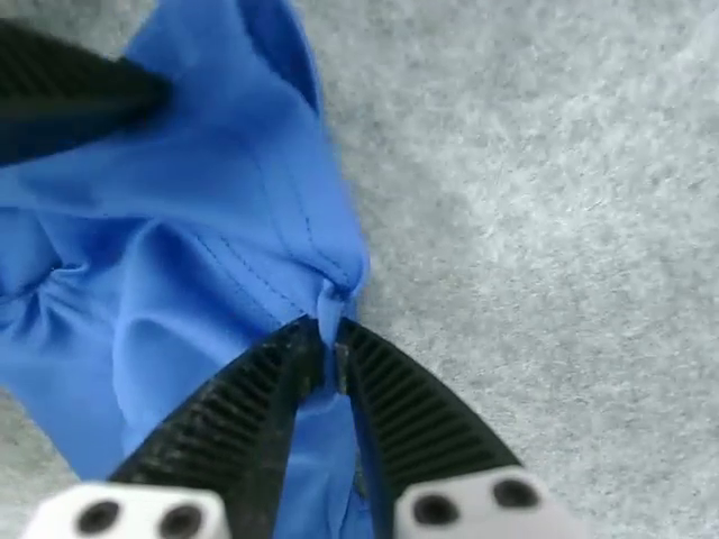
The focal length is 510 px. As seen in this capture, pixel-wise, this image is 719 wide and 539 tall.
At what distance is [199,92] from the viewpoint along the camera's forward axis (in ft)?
0.432

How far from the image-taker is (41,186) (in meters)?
0.140

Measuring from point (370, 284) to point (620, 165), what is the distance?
0.268 ft

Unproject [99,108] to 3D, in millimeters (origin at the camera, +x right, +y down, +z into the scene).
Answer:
(-56, -35, 114)

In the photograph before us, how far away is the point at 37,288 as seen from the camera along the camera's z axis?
0.525ft

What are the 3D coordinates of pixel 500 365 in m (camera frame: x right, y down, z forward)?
(0.052, 0.036, 0.180)

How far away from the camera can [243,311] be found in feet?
0.488

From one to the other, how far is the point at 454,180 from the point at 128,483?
112mm

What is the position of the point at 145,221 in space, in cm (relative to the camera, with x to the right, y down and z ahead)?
(-5.9, -1.2, 14.6)

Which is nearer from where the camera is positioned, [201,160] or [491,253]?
[201,160]

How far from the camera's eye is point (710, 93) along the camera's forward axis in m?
0.136

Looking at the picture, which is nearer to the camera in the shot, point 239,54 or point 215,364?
point 239,54

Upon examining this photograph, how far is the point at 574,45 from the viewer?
5.21 inches

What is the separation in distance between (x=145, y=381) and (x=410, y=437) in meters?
0.091

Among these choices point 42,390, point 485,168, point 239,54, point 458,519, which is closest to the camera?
point 458,519

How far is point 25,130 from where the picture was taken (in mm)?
105

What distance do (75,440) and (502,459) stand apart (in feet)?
0.533

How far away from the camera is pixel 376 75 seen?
0.138 metres

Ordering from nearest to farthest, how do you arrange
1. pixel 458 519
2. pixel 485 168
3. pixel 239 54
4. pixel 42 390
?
pixel 458 519 → pixel 239 54 → pixel 485 168 → pixel 42 390

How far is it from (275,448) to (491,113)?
0.337 feet

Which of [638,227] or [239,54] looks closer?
[239,54]

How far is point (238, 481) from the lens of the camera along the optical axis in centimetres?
8.2
